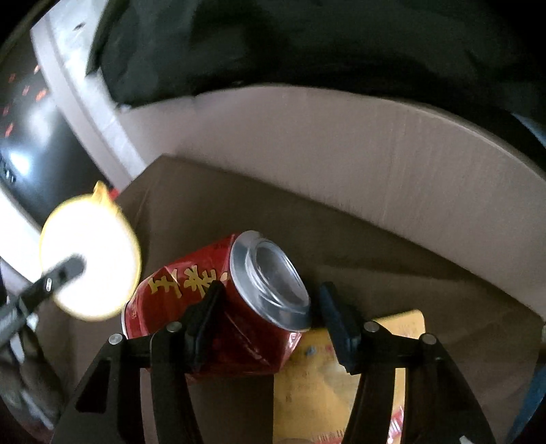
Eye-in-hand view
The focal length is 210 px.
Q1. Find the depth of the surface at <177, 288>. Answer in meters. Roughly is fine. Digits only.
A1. 0.11

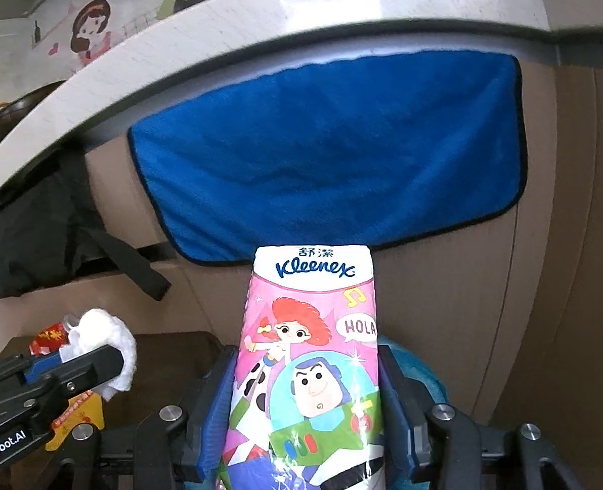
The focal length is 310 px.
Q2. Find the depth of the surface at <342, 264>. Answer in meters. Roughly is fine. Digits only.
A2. 0.13

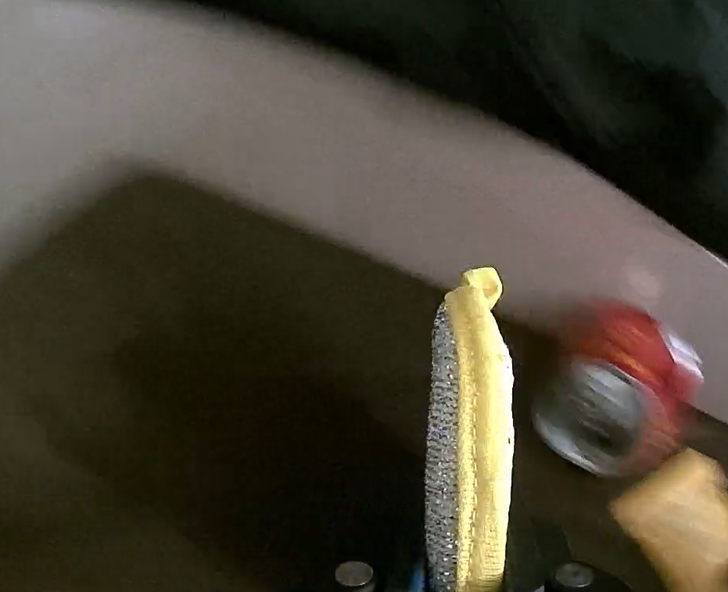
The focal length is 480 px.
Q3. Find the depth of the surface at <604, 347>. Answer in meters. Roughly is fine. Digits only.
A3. 0.19

